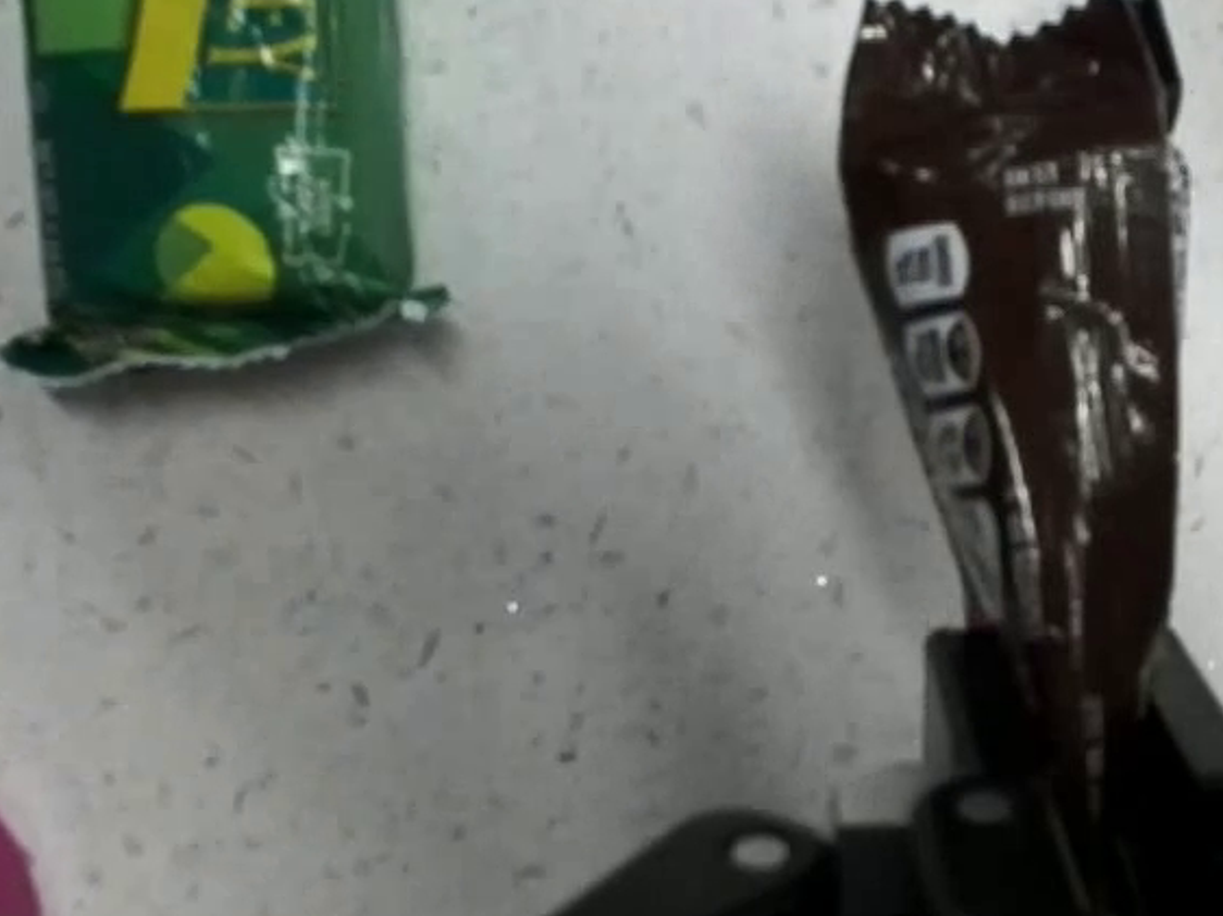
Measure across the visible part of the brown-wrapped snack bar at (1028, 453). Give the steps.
Physical span ≈ 6.3 cm
Opposite edges: (1006, 39), (1042, 708)
Span in the image = sqrt((1042 - 1006)^2 + (708 - 39)^2) = 670 px
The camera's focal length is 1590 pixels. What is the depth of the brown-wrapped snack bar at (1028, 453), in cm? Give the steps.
Distance = focal length * physical span / span in the image = 1590 * 6.3 / 670 = 15.0 cm
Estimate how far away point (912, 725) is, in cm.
21.2
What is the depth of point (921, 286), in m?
0.147
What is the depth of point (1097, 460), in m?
0.146
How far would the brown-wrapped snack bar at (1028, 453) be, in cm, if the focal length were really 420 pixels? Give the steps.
Distance = focal length * physical span / span in the image = 420 * 6.3 / 670 = 3.9 cm
